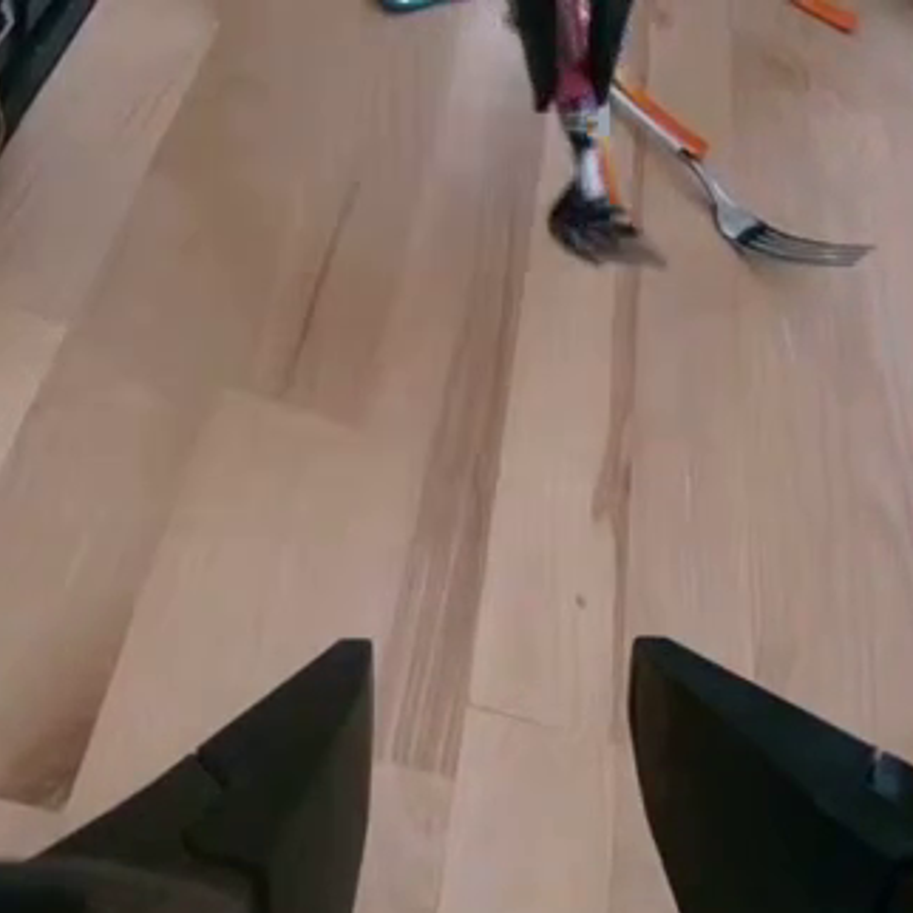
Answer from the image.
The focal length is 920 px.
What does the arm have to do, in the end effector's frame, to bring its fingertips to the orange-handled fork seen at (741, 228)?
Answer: right: 13.1 centimeters; up: 3.1 centimeters; forward: 32.3 centimeters
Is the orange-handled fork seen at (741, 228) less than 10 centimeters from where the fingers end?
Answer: no
